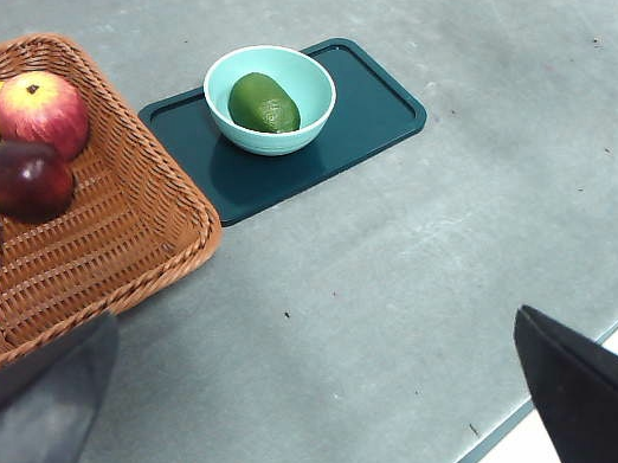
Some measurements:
[request] Fingertips to the teal bowl at [313, 87], what's the distance?
[reply] 42.3 cm
[request] How far to go forward till I'm level with the avocado at [265, 103]?
[reply] 39.2 cm
[request] The avocado at [265, 103] sideways from the fingers: how far?
[reply] 5.1 cm left
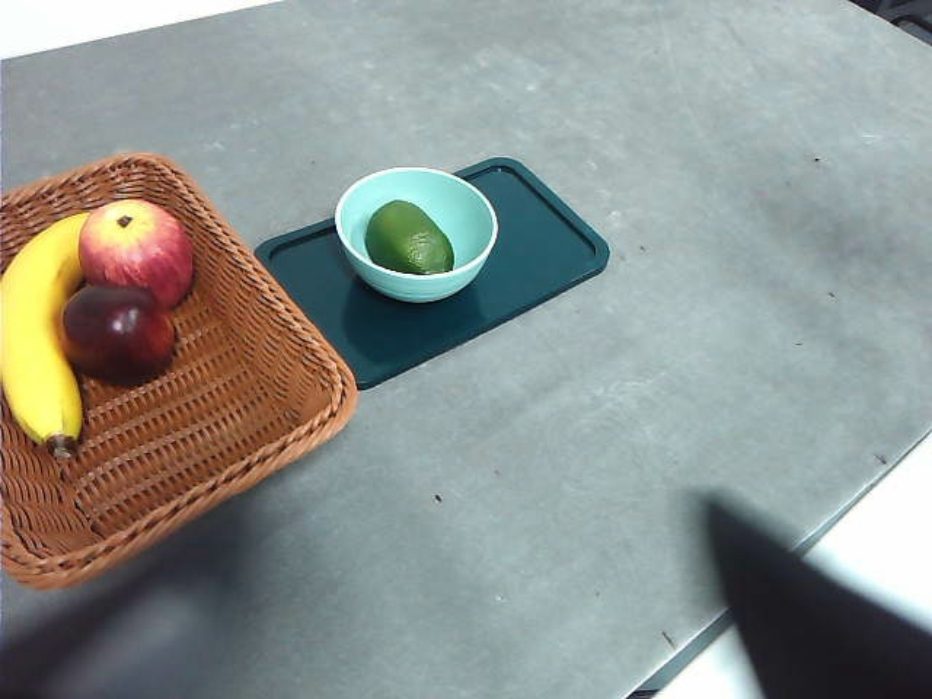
[request] Fingertips to the banana at [37, 351], what's the distance?
[reply] 38.9 cm
[request] How far to go forward till I'm level with the pale green bowl at [460, 214]?
[reply] 42.8 cm
[request] The wicker basket at [219, 392] sideways from the fingers: how far?
[reply] 17.4 cm left
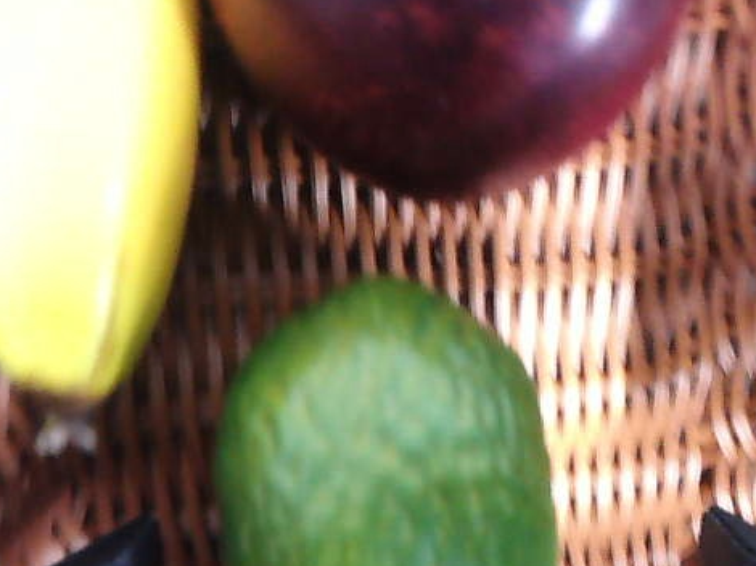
[request] Fingertips to the yellow banana at [53, 163], what's the distance?
[reply] 8.0 cm
[request] How far to go forward till I'm level with the brown wicker basket at [663, 373]?
[reply] 4.4 cm
[request] The avocado at [386, 518] sideways from the fingers: how far?
[reply] 0.7 cm left
